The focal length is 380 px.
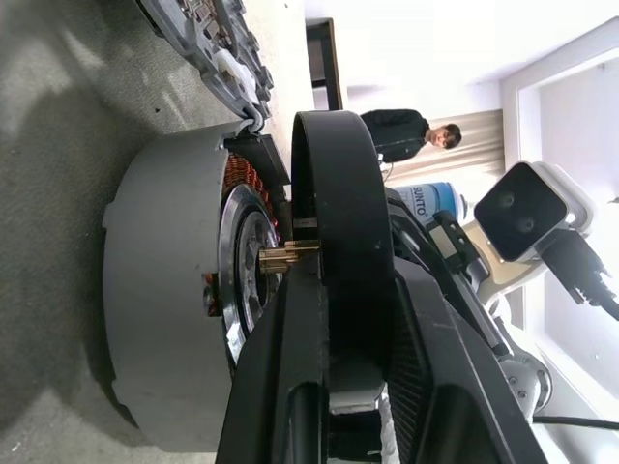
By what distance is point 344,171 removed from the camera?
86mm

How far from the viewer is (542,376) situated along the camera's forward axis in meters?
0.272

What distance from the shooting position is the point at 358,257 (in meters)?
0.077

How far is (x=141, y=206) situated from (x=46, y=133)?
2.3 cm

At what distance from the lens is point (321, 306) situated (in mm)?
71

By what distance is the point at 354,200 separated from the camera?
0.082 meters

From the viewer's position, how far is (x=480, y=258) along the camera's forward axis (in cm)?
19.9

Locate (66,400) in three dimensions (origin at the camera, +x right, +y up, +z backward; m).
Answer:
(-0.047, -0.032, -0.074)

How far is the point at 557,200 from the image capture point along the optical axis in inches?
7.19

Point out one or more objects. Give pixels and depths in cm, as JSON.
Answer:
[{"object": "motor housing", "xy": [160, 320], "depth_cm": 8.2}]

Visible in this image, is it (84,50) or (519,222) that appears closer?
(84,50)

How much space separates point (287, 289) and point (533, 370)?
26.9 cm

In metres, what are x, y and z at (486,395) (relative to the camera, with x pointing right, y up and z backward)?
(0.028, -0.025, -0.058)

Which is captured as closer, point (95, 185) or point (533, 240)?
point (95, 185)

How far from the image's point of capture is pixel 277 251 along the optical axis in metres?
0.109

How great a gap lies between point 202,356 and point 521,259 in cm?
17.6

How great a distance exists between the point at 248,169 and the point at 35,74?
66 millimetres

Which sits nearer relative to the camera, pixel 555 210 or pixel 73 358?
pixel 73 358
